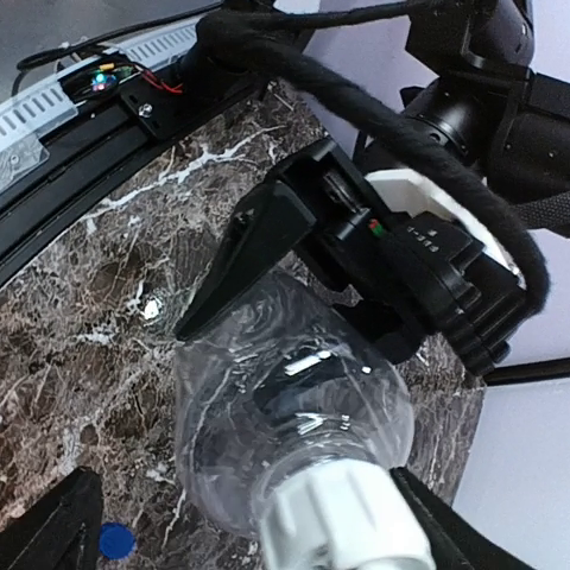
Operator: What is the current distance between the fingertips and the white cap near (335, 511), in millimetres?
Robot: My estimate: 37 millimetres.
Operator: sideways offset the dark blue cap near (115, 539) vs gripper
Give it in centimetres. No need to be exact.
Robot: 10 centimetres to the left.
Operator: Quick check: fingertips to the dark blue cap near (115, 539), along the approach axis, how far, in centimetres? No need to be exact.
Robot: About 9 centimetres.
